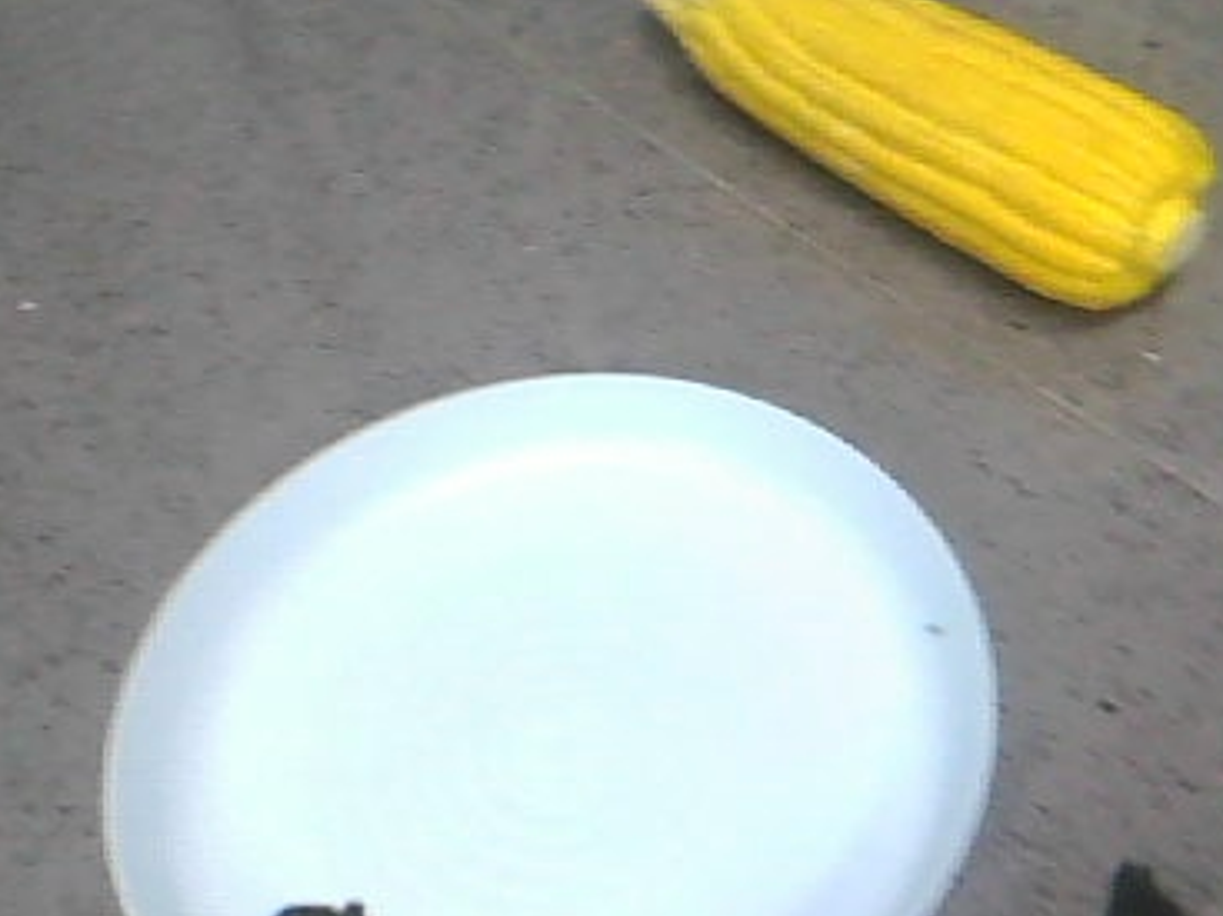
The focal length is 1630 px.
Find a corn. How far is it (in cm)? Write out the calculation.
Pixel: (1028, 161)
Edges: (872, 193), (963, 12)
Size in pixels = sqrt((963 - 872)**2 + (193 - 12)**2) = 203 px
Real size ~ 4.9 cm
Depth = focal length * real size / size in pixels = 1630 * 4.9 / 203 = 39.3 cm
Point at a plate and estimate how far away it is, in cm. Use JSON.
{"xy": [591, 677], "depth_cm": 36.2}
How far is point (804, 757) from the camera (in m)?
0.346
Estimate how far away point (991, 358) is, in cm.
41.2
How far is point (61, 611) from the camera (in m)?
0.383
